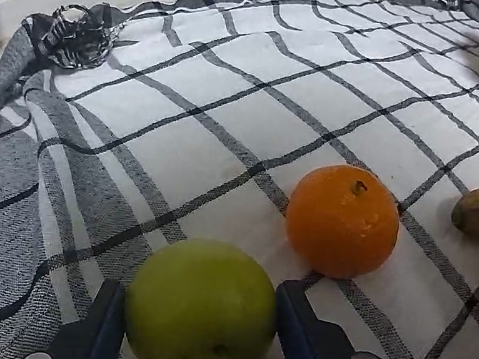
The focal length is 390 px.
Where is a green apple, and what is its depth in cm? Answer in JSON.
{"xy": [199, 304], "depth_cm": 10.0}
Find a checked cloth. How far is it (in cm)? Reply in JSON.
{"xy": [216, 98], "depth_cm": 24.1}
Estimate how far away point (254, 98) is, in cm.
24.1
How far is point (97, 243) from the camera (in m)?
0.166
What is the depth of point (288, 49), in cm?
28.3
